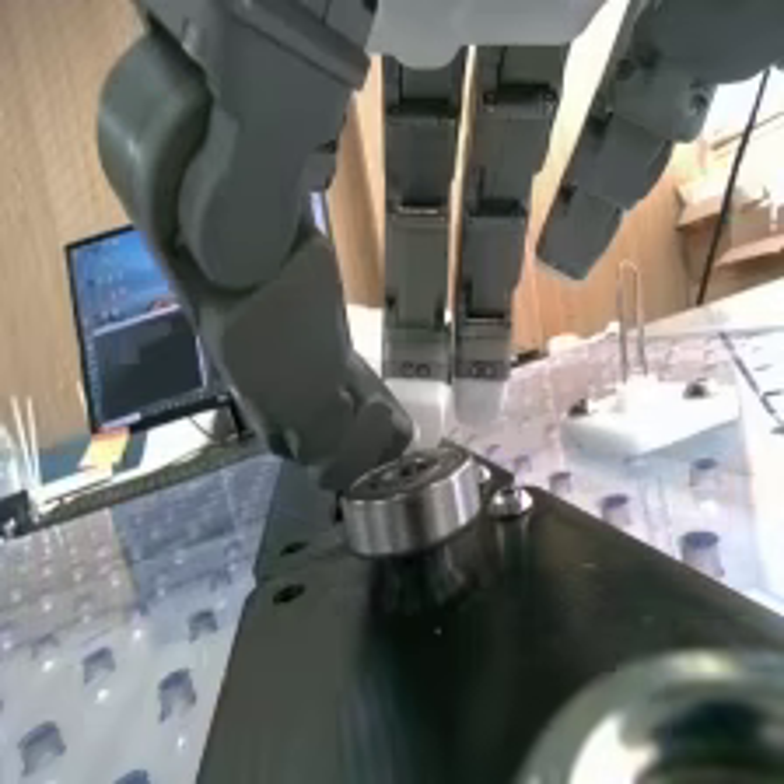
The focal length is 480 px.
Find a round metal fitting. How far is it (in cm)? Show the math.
Position in the image: (414, 502)
Edge pixels: (348, 532), (479, 473)
Span in the image = √((479 − 348)² + (532 − 473)²) = 144 px
Actual span ≈ 2.3 cm
Distance from the camera = focal length × actual span ÷ span in the image = 480 × 2.3 ÷ 144 = 7.7 cm
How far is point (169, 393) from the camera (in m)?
0.966
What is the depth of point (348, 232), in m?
2.698
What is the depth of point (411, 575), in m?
0.082
